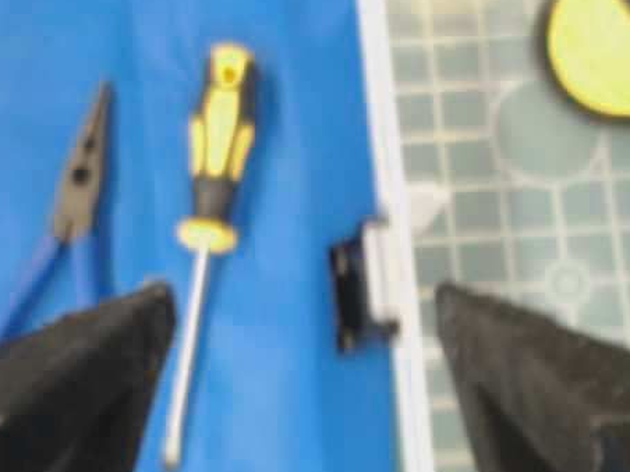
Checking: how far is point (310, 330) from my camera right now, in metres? 0.383
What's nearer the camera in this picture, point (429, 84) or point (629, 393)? point (629, 393)
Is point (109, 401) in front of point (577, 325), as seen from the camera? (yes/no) yes
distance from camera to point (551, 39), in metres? 0.406
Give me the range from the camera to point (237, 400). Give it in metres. 0.377
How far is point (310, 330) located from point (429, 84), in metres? 0.123
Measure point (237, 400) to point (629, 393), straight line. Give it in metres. 0.292
